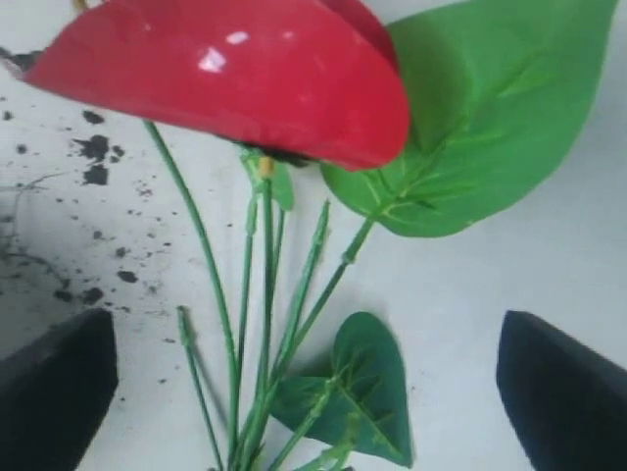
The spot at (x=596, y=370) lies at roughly 8.3 centimetres from the camera.
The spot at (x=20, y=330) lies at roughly 21.7 centimetres from the camera.
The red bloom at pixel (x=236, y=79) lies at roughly 10.6 centimetres from the camera.
